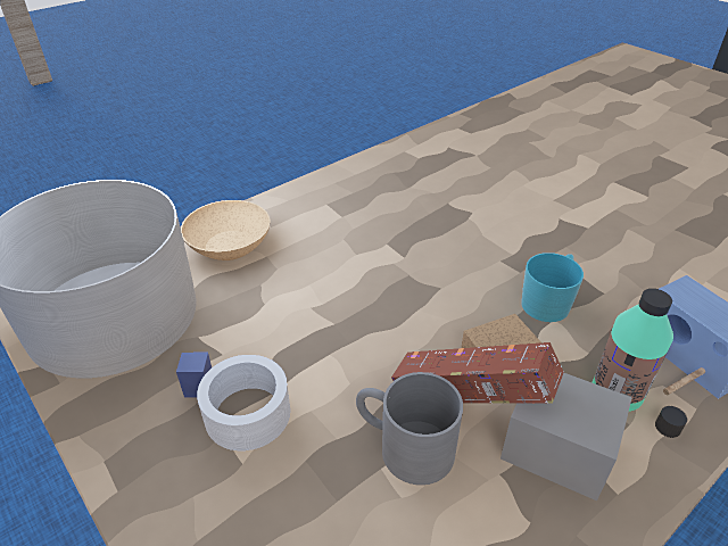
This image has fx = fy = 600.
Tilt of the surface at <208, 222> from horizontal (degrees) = 50
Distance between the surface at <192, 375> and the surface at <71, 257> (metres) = 0.323
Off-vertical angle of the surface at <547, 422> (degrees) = 90
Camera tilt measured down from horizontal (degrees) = 40
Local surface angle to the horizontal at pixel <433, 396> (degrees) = 90
